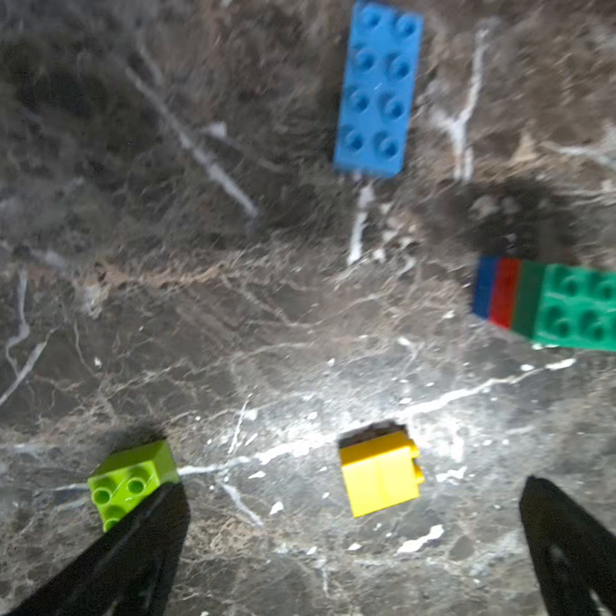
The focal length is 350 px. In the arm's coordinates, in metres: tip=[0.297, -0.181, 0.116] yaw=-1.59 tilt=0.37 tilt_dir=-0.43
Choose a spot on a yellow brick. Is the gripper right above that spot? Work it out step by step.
Yellow brick: pixel (383, 476)
Spot straight below the gripper: (322, 371)
Gap right in the picture: about 0.032 m
Gap up in the picture: about -0.052 m
Picture right, in the arm's axes = (cos(yaw), sin(yaw)) = (cos(-1.59), sin(-1.59)) = (-0.019, -1.000)
Picture up, in the arm's axes = (-sin(yaw), cos(yaw)) = (1.000, -0.019)
Move = gap right * picture right + gap up * picture up = 0.032 * (-0.019, -1.000) + (-0.052) * (1.000, -0.019) = (-0.053, -0.031) m
Goal = tip + move = (0.297, -0.181) + (-0.053, -0.031) = (0.244, -0.212) m
Length of the move = sqrt((-0.053)^2 + (-0.031)^2) = 0.061 m
Lined up (within 0.02 m)? 0.061 >= 0.02, so no
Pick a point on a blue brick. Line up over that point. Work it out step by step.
Blue brick: pixel (386, 33)
Spot straight below the gripper: (322, 371)
Gap right in the picture: about 0.030 m
Gap up in the picture: about 0.153 m
Picture right, in the arm's axes = (cos(yaw), sin(yaw)) = (cos(-1.59), sin(-1.59)) = (-0.019, -1.000)
Picture up, in the arm's axes = (-sin(yaw), cos(yaw)) = (1.000, -0.019)
Move = gap right * picture right + gap up * picture up = 0.030 * (-0.019, -1.000) + 0.153 * (1.000, -0.019) = (0.152, -0.033) m
Goal = tip + move = (0.297, -0.181) + (0.152, -0.033) = (0.449, -0.214) m
Length of the move = sqrt(0.152^2 + (-0.033)^2) = 0.156 m
Lined up already (within 0.02 m)? 0.156 >= 0.02, so no
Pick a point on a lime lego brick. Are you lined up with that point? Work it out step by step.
Lime lego brick: pixel (133, 471)
Spot straight below the gripper: (322, 371)
Gap right in the picture: about -0.094 m
Gap up in the picture: about -0.038 m
Picture right, in the arm's axes = (cos(yaw), sin(yaw)) = (cos(-1.59), sin(-1.59)) = (-0.019, -1.000)
Picture up, in the arm's axes = (-sin(yaw), cos(yaw)) = (1.000, -0.019)
Move = gap right * picture right + gap up * picture up = -0.094 * (-0.019, -1.000) + (-0.038) * (1.000, -0.019) = (-0.036, 0.095) m
Goal = tip + move = (0.297, -0.181) + (-0.036, 0.095) = (0.261, -0.086) m
Length of the move = sqrt((-0.036)^2 + 0.095^2) = 0.102 m
Lined up (within 0.02 m)? 0.102 >= 0.02, so no
